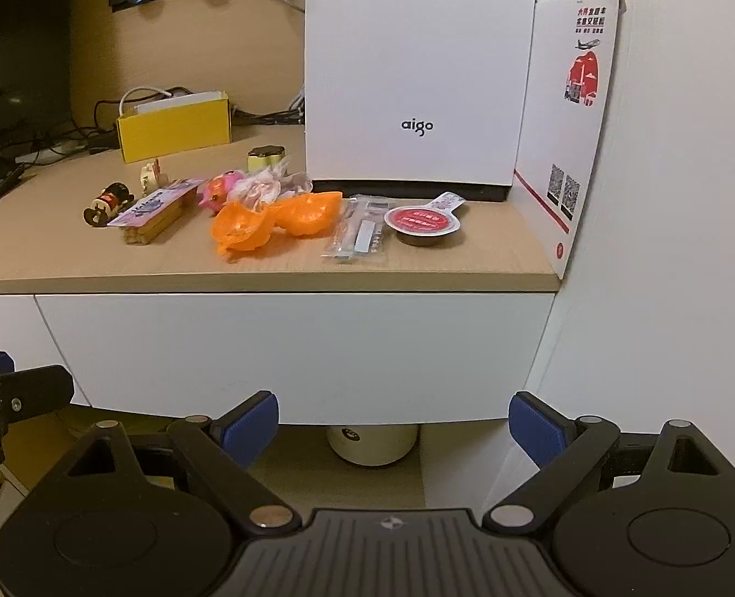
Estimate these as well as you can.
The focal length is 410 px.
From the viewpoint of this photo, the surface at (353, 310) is 30.0 centimetres away.
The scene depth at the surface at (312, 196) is 32.5 centimetres.
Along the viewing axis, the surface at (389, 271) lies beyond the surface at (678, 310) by 13.0 centimetres.
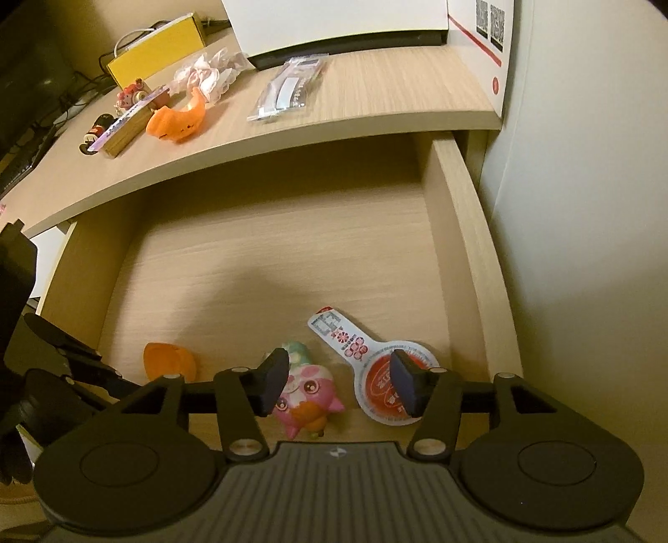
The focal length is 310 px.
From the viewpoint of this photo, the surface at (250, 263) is 30.1 centimetres away.
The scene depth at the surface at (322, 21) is 22.7 centimetres.
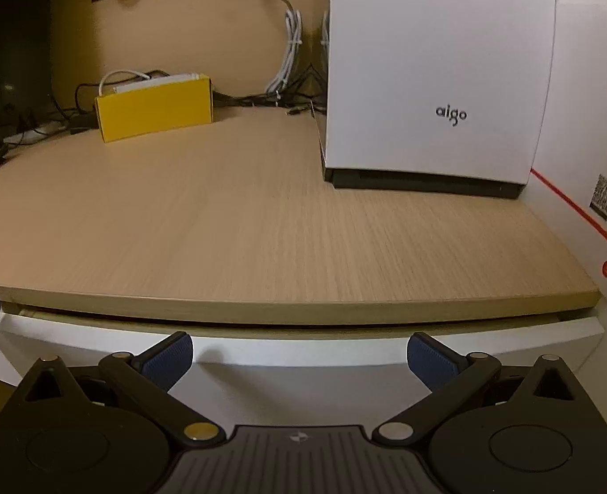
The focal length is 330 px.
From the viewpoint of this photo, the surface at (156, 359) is 9.2 centimetres away.
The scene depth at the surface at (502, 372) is 7.8 centimetres.
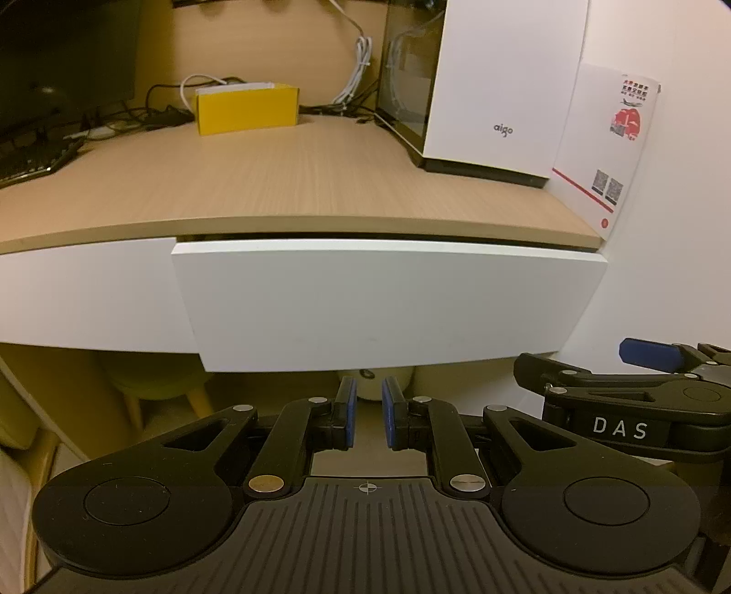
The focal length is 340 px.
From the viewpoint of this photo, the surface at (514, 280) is 35.1 centimetres away.
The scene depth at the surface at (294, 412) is 9.1 centimetres.
